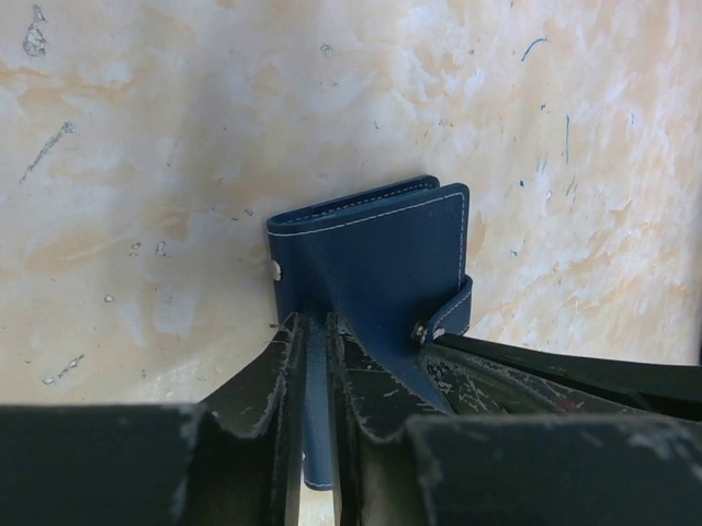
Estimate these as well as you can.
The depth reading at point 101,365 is 126 millimetres.
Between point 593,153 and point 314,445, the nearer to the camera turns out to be point 314,445.
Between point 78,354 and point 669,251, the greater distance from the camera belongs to point 669,251.
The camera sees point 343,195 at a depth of 164 millimetres.
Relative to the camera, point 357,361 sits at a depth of 105 millimetres.
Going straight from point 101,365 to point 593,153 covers 256 millimetres.
